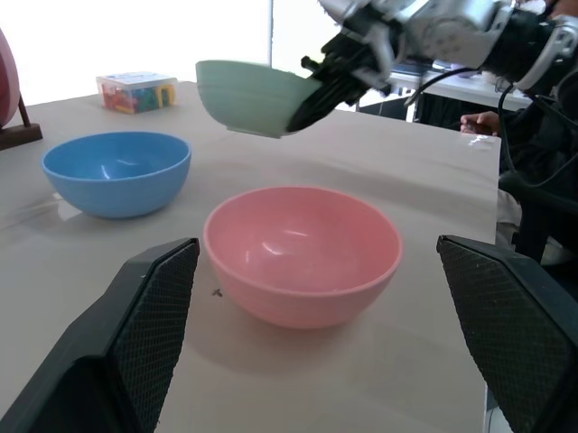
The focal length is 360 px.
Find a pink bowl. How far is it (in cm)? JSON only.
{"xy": [303, 256], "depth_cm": 30.0}
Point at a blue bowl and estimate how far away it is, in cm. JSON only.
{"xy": [141, 158], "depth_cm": 41.5}
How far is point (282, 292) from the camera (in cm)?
19.5
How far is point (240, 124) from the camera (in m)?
0.376
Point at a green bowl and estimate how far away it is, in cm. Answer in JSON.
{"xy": [274, 95], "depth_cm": 33.5}
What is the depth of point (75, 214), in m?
0.353
